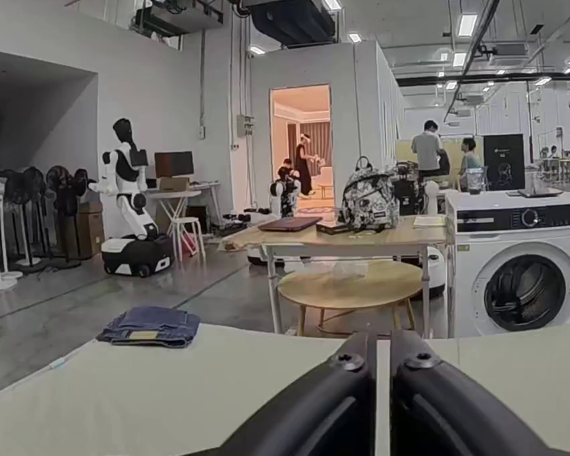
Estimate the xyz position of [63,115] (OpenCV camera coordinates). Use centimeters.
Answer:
(-325.8, -143.1, 480.9)

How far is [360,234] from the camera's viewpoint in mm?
1617

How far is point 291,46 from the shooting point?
6.283 m

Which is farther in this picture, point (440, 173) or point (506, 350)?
point (440, 173)

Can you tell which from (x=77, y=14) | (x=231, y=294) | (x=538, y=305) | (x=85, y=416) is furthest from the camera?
(x=77, y=14)

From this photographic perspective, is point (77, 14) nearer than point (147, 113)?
Yes

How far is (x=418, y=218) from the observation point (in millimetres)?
1785

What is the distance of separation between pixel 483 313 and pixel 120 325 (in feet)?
4.269

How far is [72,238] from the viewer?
14.314 ft

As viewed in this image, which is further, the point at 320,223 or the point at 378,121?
the point at 378,121

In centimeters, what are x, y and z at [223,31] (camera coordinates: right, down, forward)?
(-117.0, -325.6, 587.5)

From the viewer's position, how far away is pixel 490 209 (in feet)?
4.178

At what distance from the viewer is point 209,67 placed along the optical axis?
238.90 inches

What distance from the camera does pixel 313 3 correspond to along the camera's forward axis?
4743 millimetres

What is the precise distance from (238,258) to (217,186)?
7.197ft

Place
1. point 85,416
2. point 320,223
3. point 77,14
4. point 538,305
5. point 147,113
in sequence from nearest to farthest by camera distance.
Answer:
point 85,416 → point 538,305 → point 320,223 → point 77,14 → point 147,113

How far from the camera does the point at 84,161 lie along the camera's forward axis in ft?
15.493

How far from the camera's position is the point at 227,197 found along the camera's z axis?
6309 millimetres

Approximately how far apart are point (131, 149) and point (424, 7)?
7468mm

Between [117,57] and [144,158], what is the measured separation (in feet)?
6.894

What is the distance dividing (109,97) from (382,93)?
448.5 cm

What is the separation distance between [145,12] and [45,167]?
2.747 metres

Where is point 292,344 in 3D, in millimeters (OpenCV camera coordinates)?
(10, 320, 1031)
